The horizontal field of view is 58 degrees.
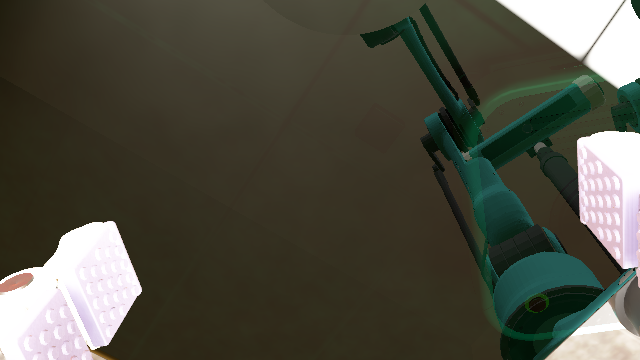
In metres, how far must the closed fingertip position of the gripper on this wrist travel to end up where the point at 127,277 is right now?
0.059

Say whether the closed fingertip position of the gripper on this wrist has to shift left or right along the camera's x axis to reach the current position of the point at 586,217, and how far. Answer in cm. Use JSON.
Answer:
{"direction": "right", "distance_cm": 5.8}

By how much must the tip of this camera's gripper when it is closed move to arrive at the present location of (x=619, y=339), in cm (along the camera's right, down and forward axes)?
(75.0, 39.3, 132.0)

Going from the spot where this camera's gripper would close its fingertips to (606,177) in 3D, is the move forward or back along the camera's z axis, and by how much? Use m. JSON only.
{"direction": "back", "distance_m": 0.026}

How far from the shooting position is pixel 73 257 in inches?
5.34

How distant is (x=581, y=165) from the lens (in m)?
0.136

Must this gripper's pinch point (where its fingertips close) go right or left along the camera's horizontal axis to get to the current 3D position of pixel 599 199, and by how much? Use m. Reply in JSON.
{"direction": "right", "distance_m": 0.056}

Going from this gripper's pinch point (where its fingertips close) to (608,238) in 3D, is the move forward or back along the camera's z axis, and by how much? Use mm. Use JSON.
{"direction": "back", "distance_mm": 21}

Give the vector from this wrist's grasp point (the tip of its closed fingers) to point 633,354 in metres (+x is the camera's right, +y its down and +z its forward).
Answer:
(0.795, 0.436, 1.338)

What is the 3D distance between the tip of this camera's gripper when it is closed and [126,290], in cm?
5.9

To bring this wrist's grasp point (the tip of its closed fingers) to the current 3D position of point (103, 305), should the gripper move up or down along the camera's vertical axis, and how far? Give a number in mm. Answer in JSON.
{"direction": "down", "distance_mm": 20}

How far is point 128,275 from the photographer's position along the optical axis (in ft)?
0.504

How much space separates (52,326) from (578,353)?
5.263 feet

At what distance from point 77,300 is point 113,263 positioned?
0.050 ft

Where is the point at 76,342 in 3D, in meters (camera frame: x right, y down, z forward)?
(-0.053, 0.035, 0.127)

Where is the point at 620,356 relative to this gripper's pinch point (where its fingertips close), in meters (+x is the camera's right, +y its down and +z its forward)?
(0.765, 0.442, 1.343)

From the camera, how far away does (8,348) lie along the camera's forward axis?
4.31 inches

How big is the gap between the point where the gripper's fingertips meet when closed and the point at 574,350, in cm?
154.8

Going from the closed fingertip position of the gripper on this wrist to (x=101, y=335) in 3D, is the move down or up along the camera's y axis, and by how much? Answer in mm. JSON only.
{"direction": "down", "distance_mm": 27}
